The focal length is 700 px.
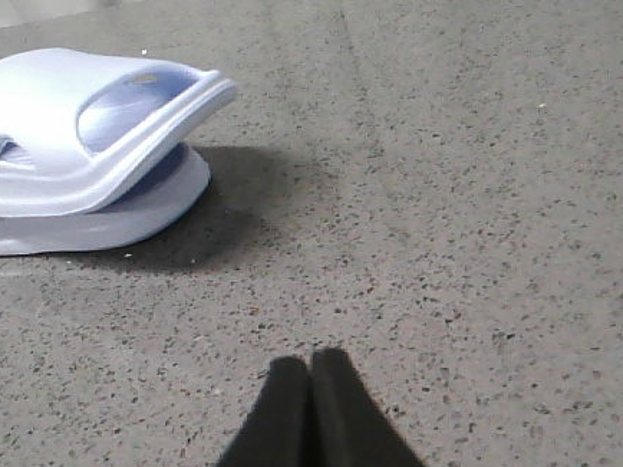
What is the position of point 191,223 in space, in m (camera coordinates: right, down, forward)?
(-0.061, -0.005, 0.358)

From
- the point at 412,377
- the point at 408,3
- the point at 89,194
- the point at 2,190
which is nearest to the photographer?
the point at 412,377

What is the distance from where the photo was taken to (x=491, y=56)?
39.3 cm

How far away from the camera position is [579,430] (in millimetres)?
208

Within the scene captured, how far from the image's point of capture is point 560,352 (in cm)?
23.0

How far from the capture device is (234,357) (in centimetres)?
27.5

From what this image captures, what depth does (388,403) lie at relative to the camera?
236 millimetres

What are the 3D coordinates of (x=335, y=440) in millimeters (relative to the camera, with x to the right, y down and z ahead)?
(3, 25, 86)

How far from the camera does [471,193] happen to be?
0.307m

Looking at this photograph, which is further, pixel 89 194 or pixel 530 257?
pixel 89 194

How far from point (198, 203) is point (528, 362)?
201 mm

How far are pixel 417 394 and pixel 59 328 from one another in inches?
6.93

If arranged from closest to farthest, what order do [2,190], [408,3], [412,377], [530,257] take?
[412,377]
[530,257]
[2,190]
[408,3]

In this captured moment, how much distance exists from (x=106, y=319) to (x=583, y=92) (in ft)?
0.813

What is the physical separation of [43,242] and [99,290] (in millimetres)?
53

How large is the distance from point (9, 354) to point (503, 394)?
0.221 meters

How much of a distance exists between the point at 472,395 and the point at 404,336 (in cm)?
3.6

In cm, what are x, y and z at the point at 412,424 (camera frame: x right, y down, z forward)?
(3.2, 6.1, 22.7)

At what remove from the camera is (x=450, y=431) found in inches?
8.67

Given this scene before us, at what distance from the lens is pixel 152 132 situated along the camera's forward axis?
276 mm

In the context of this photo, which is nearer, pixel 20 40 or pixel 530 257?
pixel 530 257

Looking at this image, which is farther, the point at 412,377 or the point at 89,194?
the point at 89,194

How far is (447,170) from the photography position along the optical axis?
32.5 cm
